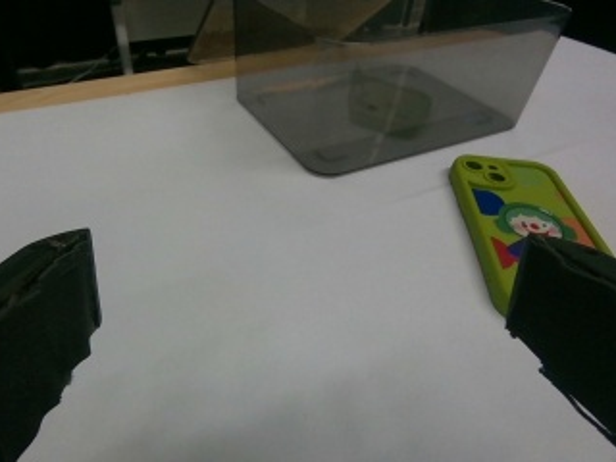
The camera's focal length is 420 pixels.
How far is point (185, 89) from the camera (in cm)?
42.3
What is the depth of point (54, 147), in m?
0.336
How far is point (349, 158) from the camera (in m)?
0.309
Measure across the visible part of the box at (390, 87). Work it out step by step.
Real size ≈ 25.3 cm
Endpoints: (237, 87), (532, 87)
Size in pixels = 532 − 237 = 295 px
